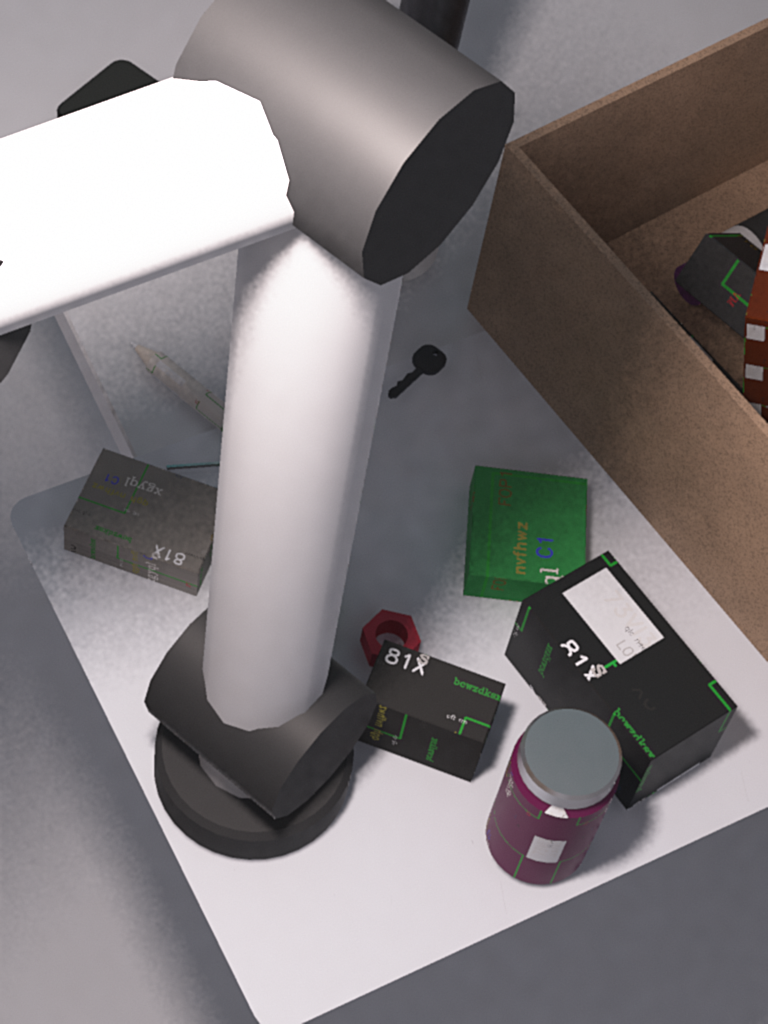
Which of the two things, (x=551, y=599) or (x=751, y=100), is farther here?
(x=751, y=100)

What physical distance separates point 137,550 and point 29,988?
65.0 cm

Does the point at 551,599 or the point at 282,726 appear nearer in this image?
the point at 282,726

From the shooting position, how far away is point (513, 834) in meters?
1.256

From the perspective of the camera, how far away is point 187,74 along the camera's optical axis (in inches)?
31.67

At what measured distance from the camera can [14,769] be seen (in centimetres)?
196.6

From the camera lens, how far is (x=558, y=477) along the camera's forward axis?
1.419 metres

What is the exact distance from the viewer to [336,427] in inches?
37.45

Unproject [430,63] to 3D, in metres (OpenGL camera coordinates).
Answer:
(0.017, 0.160, -0.787)

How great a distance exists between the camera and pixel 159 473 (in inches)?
54.58

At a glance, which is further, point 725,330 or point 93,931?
point 93,931

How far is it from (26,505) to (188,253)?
2.011 feet

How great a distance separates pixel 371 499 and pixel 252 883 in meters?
0.276

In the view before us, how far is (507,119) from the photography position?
0.829 metres

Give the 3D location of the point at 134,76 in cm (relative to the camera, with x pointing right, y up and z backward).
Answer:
(-17.9, 31.2, -158.5)

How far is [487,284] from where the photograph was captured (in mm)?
1478

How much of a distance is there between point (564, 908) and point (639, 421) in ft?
2.275
